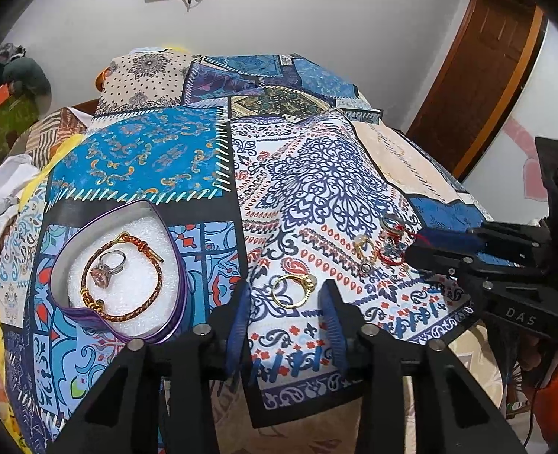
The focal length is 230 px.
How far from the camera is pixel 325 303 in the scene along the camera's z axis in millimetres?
107

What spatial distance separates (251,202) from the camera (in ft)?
0.66

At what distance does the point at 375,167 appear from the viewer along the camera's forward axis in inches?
9.25

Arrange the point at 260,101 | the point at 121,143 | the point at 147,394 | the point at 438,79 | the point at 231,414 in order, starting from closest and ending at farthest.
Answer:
1. the point at 147,394
2. the point at 231,414
3. the point at 121,143
4. the point at 260,101
5. the point at 438,79

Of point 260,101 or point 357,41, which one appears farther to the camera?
point 357,41

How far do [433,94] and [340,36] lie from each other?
106.2cm

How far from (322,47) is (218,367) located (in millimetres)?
1676

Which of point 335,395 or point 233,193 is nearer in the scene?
point 335,395

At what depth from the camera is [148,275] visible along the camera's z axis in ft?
0.40

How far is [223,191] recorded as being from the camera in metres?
0.21

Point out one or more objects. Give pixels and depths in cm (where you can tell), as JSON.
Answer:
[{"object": "pink stone", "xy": [106, 272], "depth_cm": 11.3}, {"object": "wooden door", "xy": [483, 82]}, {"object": "braided gold-red bracelet", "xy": [152, 294]}, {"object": "gold ring", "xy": [292, 289]}, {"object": "purple heart-shaped tin", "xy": [175, 287], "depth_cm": 11.7}]

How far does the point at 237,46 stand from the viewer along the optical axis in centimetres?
103.4

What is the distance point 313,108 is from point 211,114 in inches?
8.37

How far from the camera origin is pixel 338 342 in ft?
0.26

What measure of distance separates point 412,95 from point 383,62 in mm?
551

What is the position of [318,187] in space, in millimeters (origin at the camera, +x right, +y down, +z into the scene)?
(30, -30, 170)

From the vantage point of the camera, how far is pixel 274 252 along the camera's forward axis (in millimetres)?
134

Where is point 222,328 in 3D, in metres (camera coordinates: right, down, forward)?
(-0.022, 0.039, 0.081)
